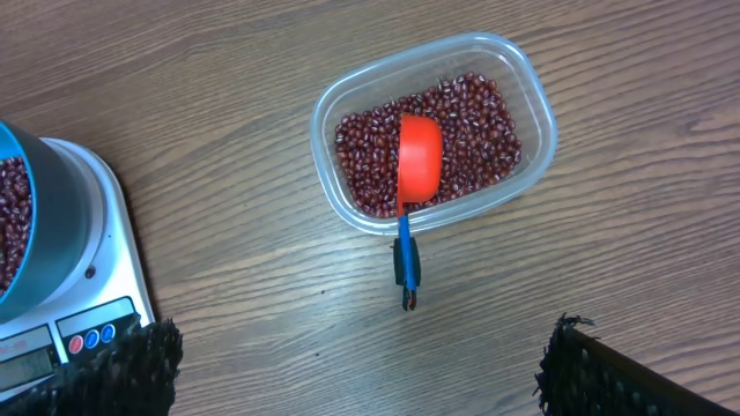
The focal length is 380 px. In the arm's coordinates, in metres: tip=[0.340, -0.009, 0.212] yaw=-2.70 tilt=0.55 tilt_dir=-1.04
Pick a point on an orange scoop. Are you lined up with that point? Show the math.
Orange scoop: pixel (420, 146)
Where the gripper would land: (381, 279)
Offset right in the image ≈ 0.027 m
Offset up in the image ≈ 0.093 m
Image right, in the arm's axes = (cos(yaw), sin(yaw)) = (cos(-2.70), sin(-2.70)) = (-0.904, -0.427)
Image up, in the arm's axes = (-sin(yaw), cos(yaw)) = (0.427, -0.904)
Move = offset right × image right + offset up × image up = 0.027 × (-0.904, -0.427) + 0.093 × (0.427, -0.904) = (0.015, -0.096) m
Goal = tip + move = (0.340, -0.009) + (0.015, -0.096) = (0.355, -0.105) m
Length of the move = √(0.015² + (-0.096)²) = 0.097 m
Lined up (within 0.02 m)? 0.097 ≥ 0.02, so no
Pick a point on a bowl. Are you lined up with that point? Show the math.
Bowl: pixel (483, 53)
Where the gripper would land: (381, 279)
Offset right in the image ≈ 0.074 m
Offset up in the image ≈ 0.163 m
Image right, in the arm's axes = (cos(yaw), sin(yaw)) = (cos(-2.70), sin(-2.70)) = (-0.904, -0.427)
Image up, in the arm's axes = (-sin(yaw), cos(yaw)) = (0.427, -0.904)
Move = offset right × image right + offset up × image up = 0.074 × (-0.904, -0.427) + 0.163 × (0.427, -0.904) = (0.003, -0.179) m
Goal = tip + move = (0.340, -0.009) + (0.003, -0.179) = (0.343, -0.188) m
Length of the move = √(0.003² + (-0.179)²) = 0.179 m
Lined up (within 0.02 m)? 0.179 ≥ 0.02, so no
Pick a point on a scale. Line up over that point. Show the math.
Scale: pixel (60, 334)
Where the gripper would land: (381, 279)
Offset right in the image ≈ -0.263 m
Offset up in the image ≈ -0.047 m
Image right, in the arm's axes = (cos(yaw), sin(yaw)) = (cos(-2.70), sin(-2.70)) = (-0.904, -0.427)
Image up, in the arm's axes = (-sin(yaw), cos(yaw)) = (0.427, -0.904)
Move = offset right × image right + offset up × image up = -0.263 × (-0.904, -0.427) + (-0.047) × (0.427, -0.904) = (0.218, 0.155) m
Goal = tip + move = (0.340, -0.009) + (0.218, 0.155) = (0.558, 0.146) m
Length of the move = √(0.218² + 0.155²) = 0.267 m
Lined up already (within 0.02 m)? 0.267 ≥ 0.02, so no
